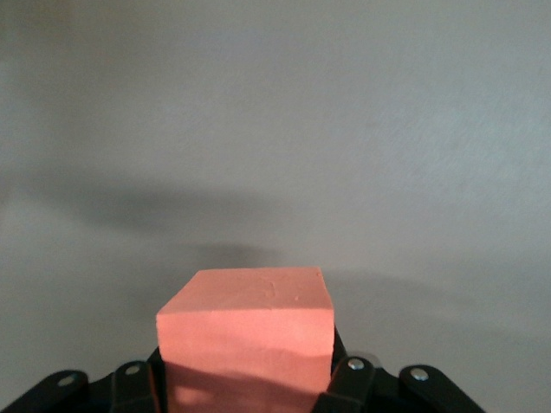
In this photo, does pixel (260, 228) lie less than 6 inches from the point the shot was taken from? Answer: No.
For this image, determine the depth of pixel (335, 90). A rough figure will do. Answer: Around 9 inches.
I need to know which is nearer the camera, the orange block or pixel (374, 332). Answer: The orange block is in front.
